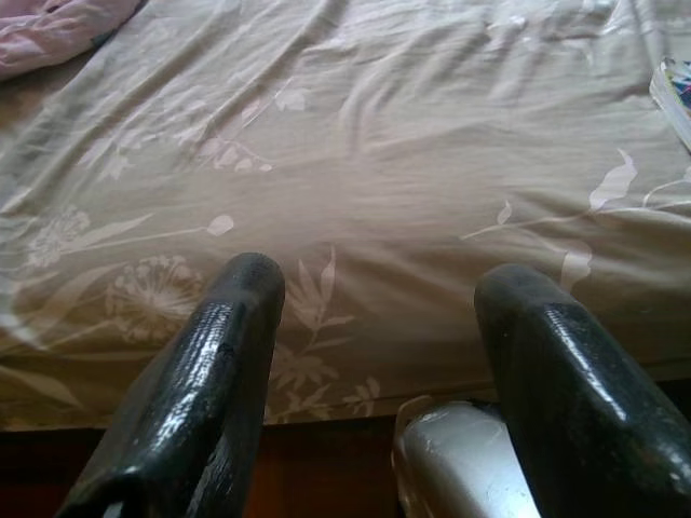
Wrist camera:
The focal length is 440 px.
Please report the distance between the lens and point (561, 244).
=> ~12.5 in
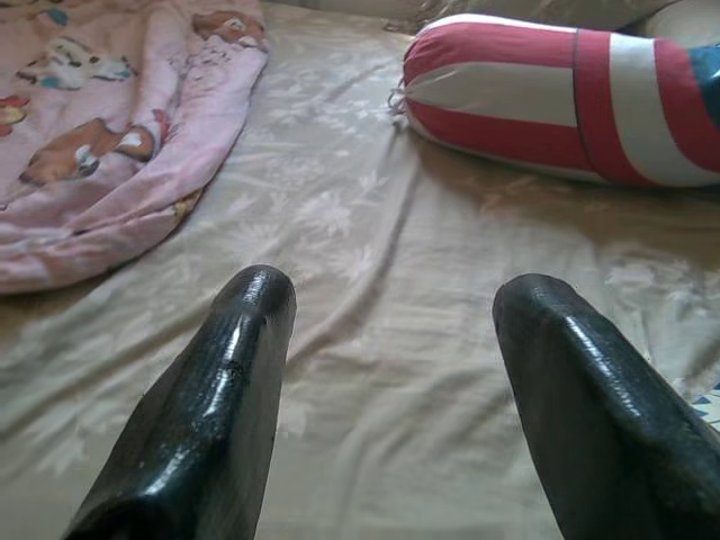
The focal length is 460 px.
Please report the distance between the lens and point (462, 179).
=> ~27.8 in
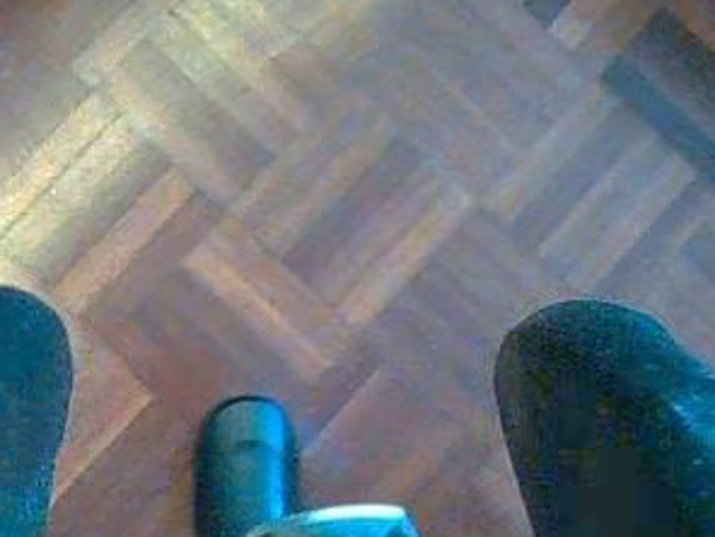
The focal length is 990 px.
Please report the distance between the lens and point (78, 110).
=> ~25.7 in
